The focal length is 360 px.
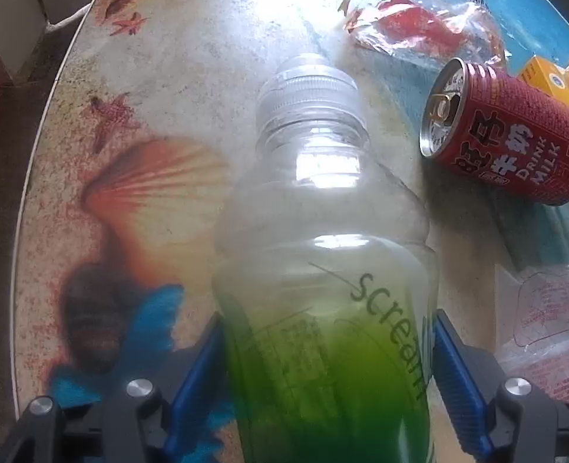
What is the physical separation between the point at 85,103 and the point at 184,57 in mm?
73

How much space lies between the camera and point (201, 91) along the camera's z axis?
0.208m

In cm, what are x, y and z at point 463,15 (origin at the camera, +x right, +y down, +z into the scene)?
(13.8, -17.5, 22.7)

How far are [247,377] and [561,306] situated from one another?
0.531 feet

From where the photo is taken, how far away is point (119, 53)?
0.717 ft

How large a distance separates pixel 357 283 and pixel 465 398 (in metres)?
0.043

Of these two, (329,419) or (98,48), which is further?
(98,48)

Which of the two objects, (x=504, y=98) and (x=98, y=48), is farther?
(x=98, y=48)

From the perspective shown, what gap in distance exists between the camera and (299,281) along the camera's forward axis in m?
0.098

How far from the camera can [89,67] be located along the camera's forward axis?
0.696 feet

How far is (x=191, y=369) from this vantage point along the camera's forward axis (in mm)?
89

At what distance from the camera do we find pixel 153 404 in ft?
0.241

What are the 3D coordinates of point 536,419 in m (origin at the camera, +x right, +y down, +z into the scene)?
(0.053, 0.042, 0.057)

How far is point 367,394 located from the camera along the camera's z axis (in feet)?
0.276

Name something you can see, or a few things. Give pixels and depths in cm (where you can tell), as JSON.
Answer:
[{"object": "red milk can", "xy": [511, 135], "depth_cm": 14.7}, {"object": "green label", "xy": [328, 354], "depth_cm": 8.9}, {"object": "clear printed packet", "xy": [564, 324]}, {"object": "red-and-clear wrapper", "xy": [423, 23]}]

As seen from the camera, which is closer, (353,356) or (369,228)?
(353,356)

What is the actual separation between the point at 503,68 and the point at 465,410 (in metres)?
0.262

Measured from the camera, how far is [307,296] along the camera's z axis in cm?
9.5
